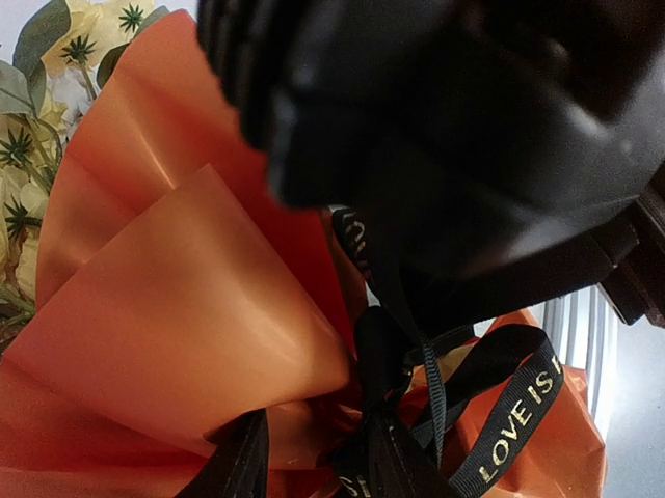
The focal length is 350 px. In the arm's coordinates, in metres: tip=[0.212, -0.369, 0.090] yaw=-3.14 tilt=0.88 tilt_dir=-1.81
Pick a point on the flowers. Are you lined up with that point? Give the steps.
Flowers: pixel (31, 125)
Where the gripper would land if it went straight down: (314, 418)
Error right in the image ≈ -0.138 m
Error up in the image ≈ 0.110 m
Image right, in the arm's axes = (cos(yaw), sin(yaw)) = (cos(-3.14), sin(-3.14)) = (-1.000, -0.002)
Image up, in the arm's axes = (-sin(yaw), cos(yaw)) = (0.002, -1.000)
Move = error right × image right + error up × image up = -0.138 × (-1.000, -0.002) + 0.110 × (0.002, -1.000) = (0.138, -0.110) m
New position = tip + move = (0.212, -0.369) + (0.138, -0.110) = (0.350, -0.479) m
Length of the move = √(0.138² + (-0.110)²) = 0.176 m
Lined up (within 0.02 m)? 0.176 ≥ 0.02, so no
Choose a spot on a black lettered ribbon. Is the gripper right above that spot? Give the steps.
Black lettered ribbon: pixel (520, 416)
Where the gripper would land if it went straight down: (314, 418)
Error right in the image ≈ 0.078 m
Error up in the image ≈ -0.007 m
Image right, in the arm's axes = (cos(yaw), sin(yaw)) = (cos(-3.14), sin(-3.14)) = (-1.000, -0.002)
Image up, in the arm's axes = (-sin(yaw), cos(yaw)) = (0.002, -1.000)
Move = error right × image right + error up × image up = 0.078 × (-1.000, -0.002) + (-0.007) × (0.002, -1.000) = (-0.078, 0.007) m
New position = tip + move = (0.212, -0.369) + (-0.078, 0.007) = (0.134, -0.362) m
Length of the move = √((-0.078)² + 0.007²) = 0.078 m
Lined up (within 0.02 m)? 0.078 ≥ 0.02, so no
